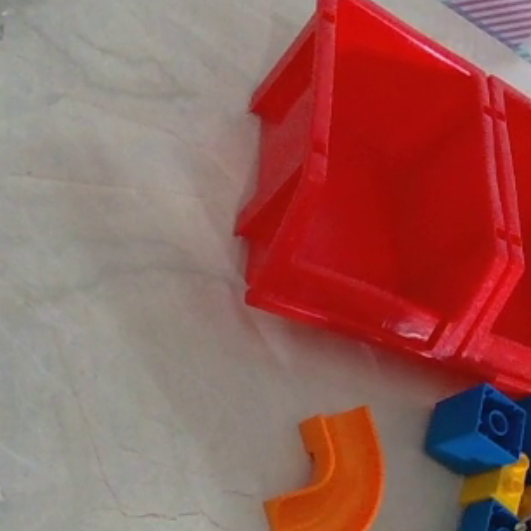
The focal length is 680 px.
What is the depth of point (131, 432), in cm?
29.2
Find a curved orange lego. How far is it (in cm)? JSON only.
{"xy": [316, 521], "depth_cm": 30.9}
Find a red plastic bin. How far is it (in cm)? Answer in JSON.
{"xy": [379, 226], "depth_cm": 42.3}
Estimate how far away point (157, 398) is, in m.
0.305
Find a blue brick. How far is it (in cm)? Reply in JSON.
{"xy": [474, 431], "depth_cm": 34.2}
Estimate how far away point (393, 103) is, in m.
0.421
